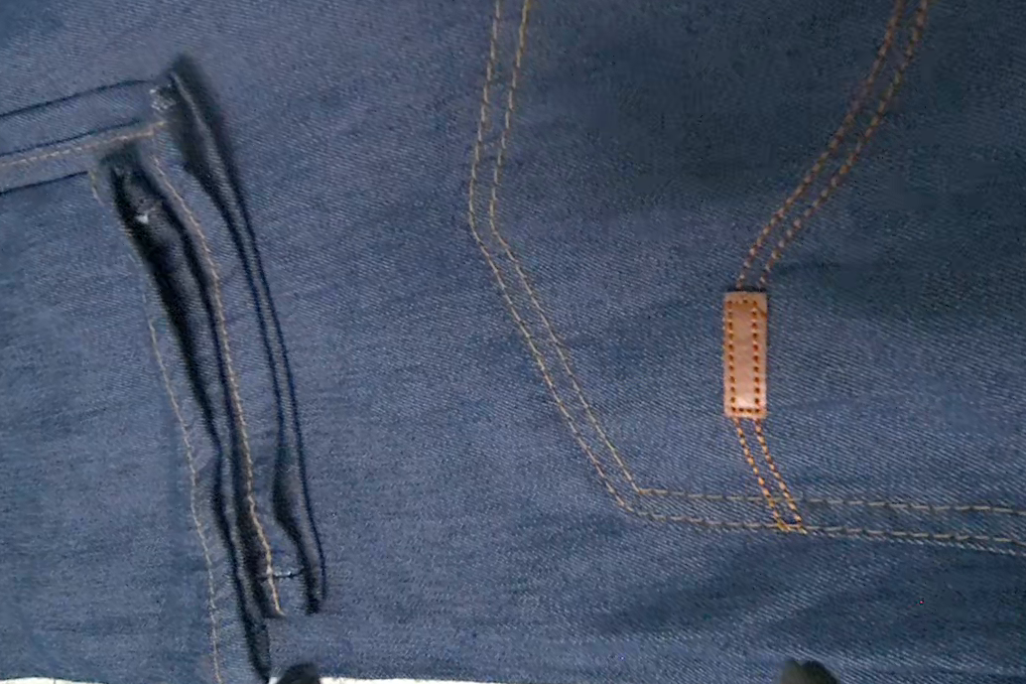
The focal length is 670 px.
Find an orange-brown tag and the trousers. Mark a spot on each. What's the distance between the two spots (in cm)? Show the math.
Orange-brown tag: pixel (744, 305), depth ≈ 16.2 cm
Trousers: pixel (645, 209), depth ≈ 16.5 cm
Gap across the image ≈ 3.2 cm
Depth gap = 16.5 − 16.2 = 0.3 cm
Distance = √(gap across the image² + depth gap²) = √(3.2² + 0.3²) = 3.2 cm
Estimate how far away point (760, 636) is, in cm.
17.2
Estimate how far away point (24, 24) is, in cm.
21.1
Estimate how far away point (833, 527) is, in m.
0.17
